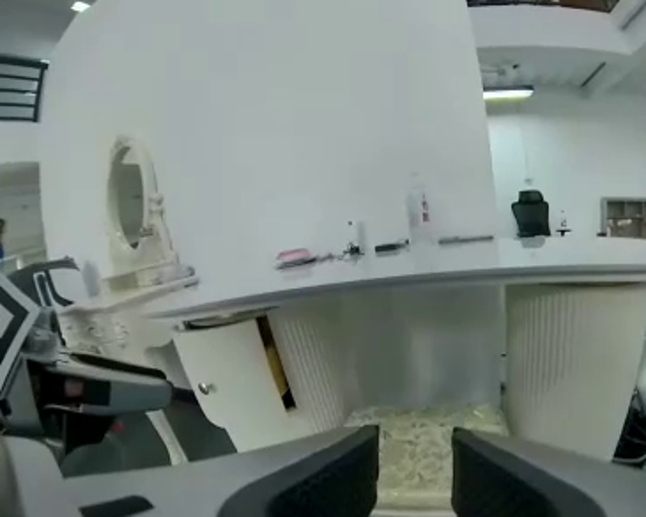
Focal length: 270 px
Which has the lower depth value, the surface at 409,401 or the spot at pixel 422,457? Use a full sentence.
Of the surface at 409,401 and the spot at pixel 422,457, the shallower in depth is the spot at pixel 422,457.
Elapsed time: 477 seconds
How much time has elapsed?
477 seconds
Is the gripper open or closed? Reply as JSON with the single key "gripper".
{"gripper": "open"}
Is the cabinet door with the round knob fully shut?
No, that cabinet door is ajar.
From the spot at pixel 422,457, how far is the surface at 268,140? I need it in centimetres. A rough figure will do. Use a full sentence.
A straight line from the spot at pixel 422,457 to the surface at 268,140 would be 104 cm long.
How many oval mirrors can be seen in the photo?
There is one oval mirror.
